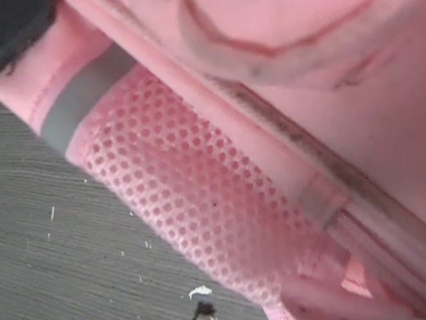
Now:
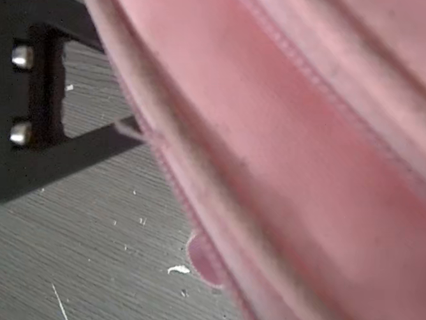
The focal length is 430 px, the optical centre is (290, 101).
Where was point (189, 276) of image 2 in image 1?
[213, 296]
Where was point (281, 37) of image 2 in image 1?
out of view
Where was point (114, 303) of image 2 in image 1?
out of view
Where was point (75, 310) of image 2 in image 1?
out of view
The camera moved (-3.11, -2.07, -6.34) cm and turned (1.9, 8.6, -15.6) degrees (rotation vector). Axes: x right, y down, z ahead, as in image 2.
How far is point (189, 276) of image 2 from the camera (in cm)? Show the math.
In image 1: (213, 296)
Lens distortion: small, but non-square pixels can throw off triangulation
Depth by eye ≈ 26.4 cm
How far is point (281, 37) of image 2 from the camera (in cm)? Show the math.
In image 1: out of view, so can't triangulate
Depth by eye ≈ 6.5 cm
